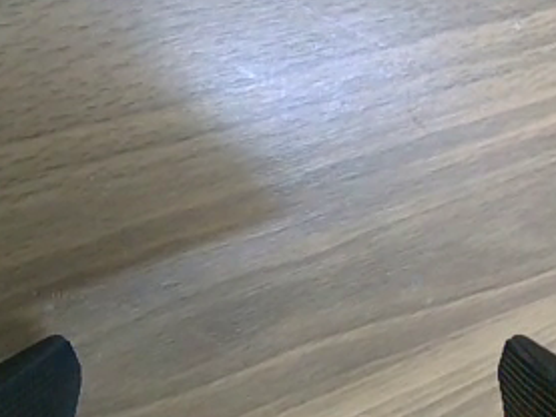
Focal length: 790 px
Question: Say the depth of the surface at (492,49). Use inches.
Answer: 7.2 inches.

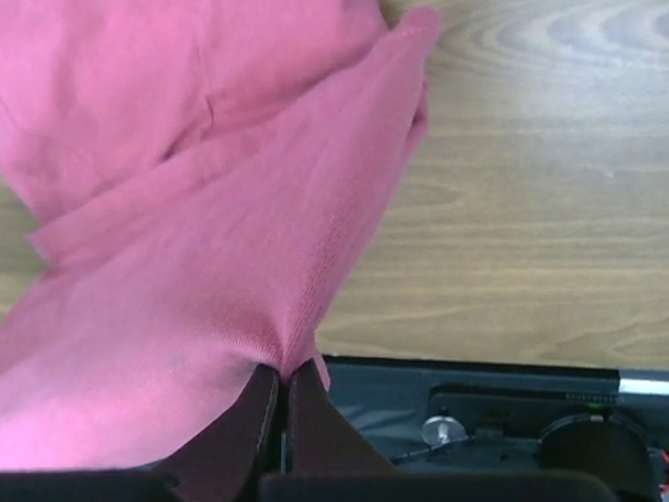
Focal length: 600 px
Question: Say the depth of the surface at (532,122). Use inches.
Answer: 11.2 inches.

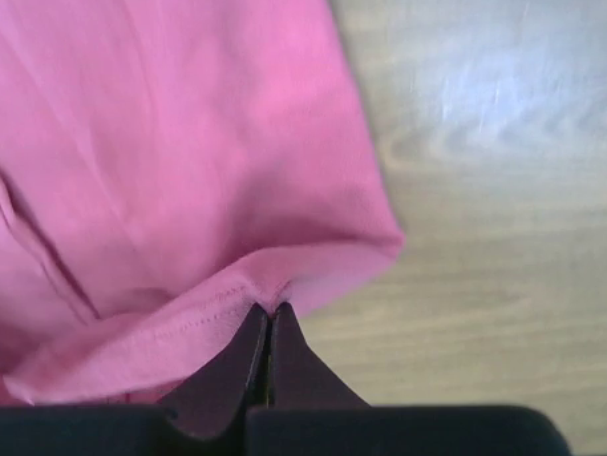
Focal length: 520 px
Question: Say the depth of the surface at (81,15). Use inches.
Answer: 7.0 inches.

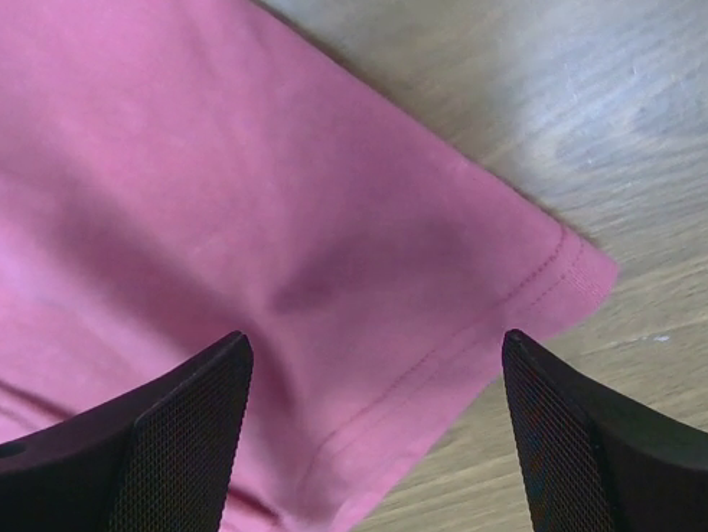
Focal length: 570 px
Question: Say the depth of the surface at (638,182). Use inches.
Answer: 5.6 inches.

